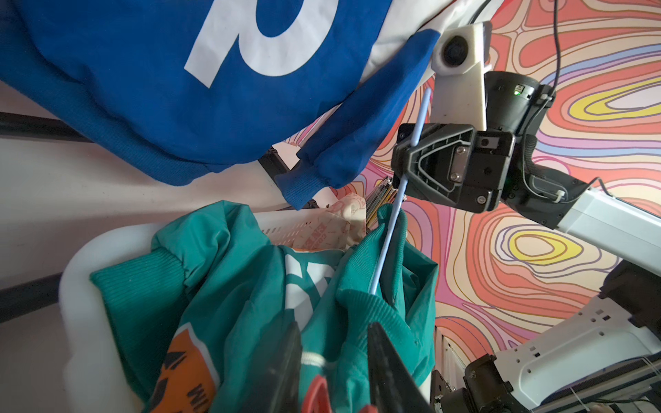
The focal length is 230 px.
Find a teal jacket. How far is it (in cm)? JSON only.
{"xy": [205, 302], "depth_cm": 13.9}
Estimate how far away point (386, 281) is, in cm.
21.0
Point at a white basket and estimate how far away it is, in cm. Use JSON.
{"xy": [100, 392], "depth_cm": 9.5}
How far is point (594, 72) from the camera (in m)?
0.564
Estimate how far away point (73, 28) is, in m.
0.134
